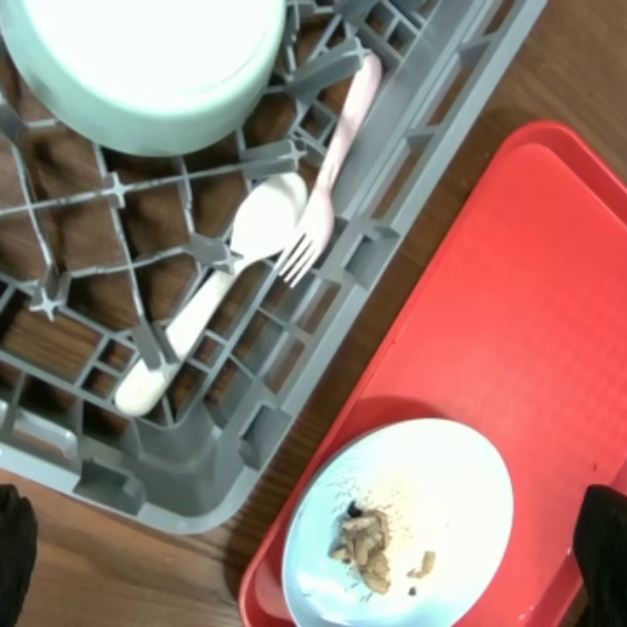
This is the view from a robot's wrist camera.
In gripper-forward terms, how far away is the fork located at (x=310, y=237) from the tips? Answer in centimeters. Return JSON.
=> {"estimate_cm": 20.0}
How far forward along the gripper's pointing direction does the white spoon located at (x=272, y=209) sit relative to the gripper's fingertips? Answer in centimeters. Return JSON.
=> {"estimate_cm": 22.3}
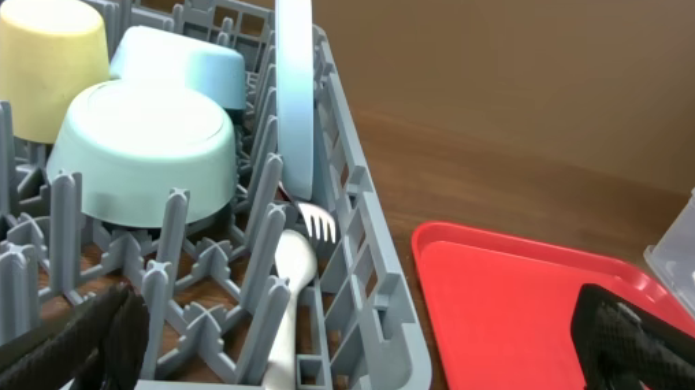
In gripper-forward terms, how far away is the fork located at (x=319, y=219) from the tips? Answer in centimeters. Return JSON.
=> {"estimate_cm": 17.4}
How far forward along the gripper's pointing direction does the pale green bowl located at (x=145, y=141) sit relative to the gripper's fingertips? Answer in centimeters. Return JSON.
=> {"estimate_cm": 15.9}
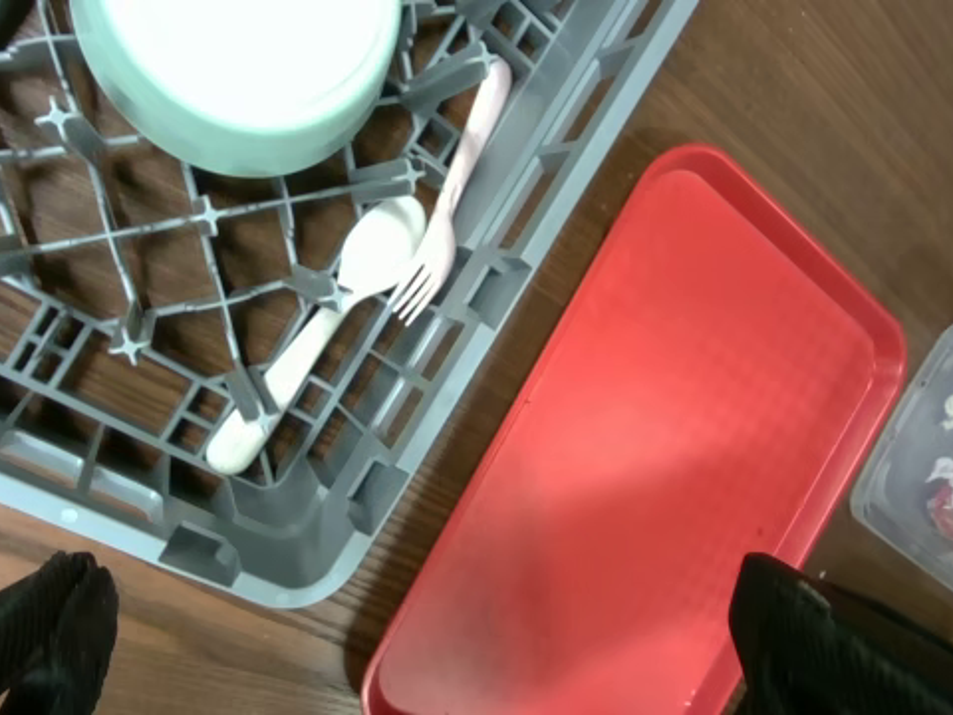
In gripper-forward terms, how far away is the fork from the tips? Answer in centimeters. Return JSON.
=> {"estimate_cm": 19.9}
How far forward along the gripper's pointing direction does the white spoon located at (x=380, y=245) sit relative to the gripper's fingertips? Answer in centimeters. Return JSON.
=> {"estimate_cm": 22.0}
